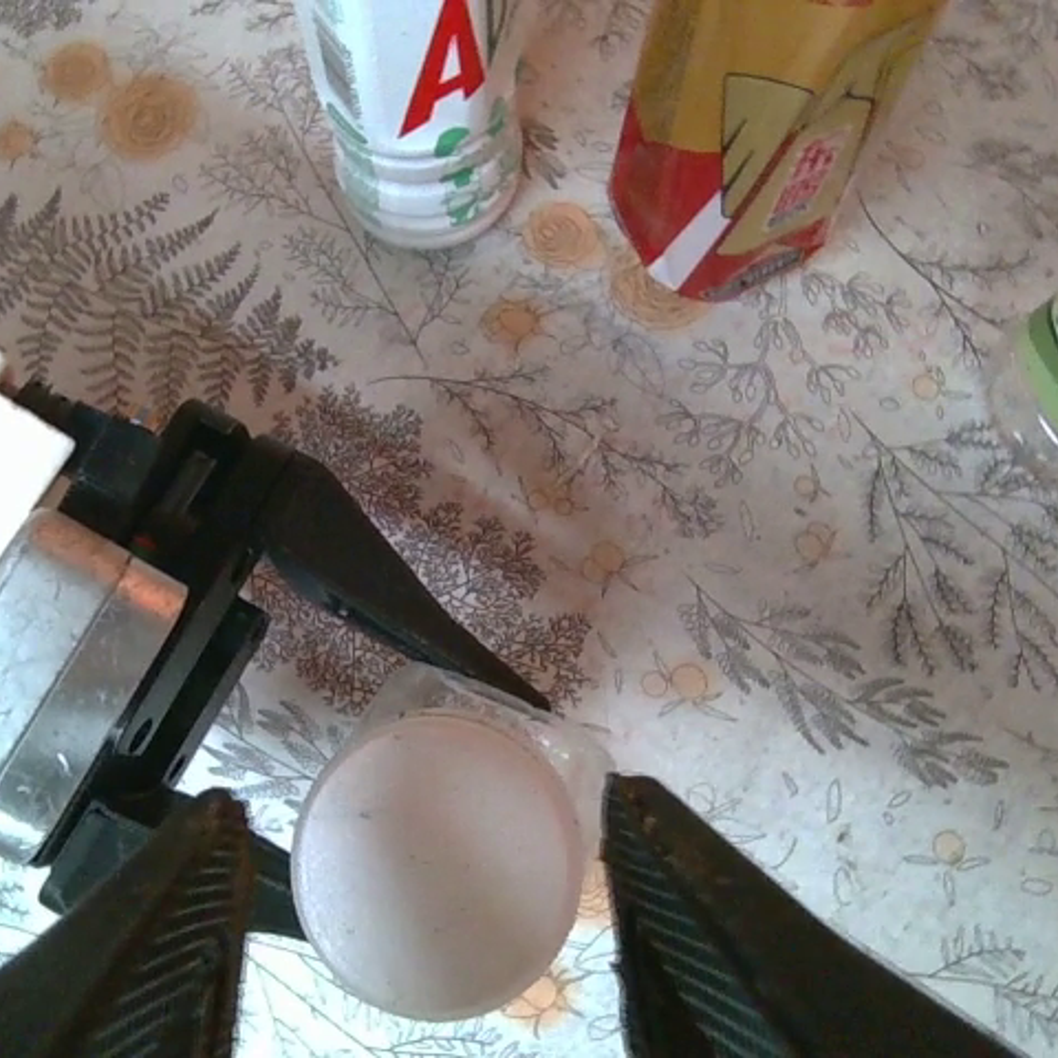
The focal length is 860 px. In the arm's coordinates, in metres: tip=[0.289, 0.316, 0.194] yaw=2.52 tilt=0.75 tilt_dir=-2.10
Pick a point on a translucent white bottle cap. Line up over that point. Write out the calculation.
Translucent white bottle cap: pixel (439, 847)
Spot straight below the gripper: (439, 817)
Error right in the image ≈ 0.000 m
Error up in the image ≈ -0.004 m
Image right, in the arm's axes = (cos(yaw), sin(yaw)) = (cos(2.52), sin(2.52)) = (-0.813, 0.582)
Image up, in the arm's axes = (-sin(yaw), cos(yaw)) = (-0.582, -0.813)
Move = error right × image right + error up × image up = 0.000 × (-0.813, 0.582) + (-0.004) × (-0.582, -0.813) = (0.002, 0.003) m
Goal = tip + move = (0.289, 0.316) + (0.002, 0.003) = (0.291, 0.319) m
Length of the move = √(0.002² + 0.003²) = 0.004 m
Lined up before the move (within 0.02 m)? 0.004 < 0.02, so yes
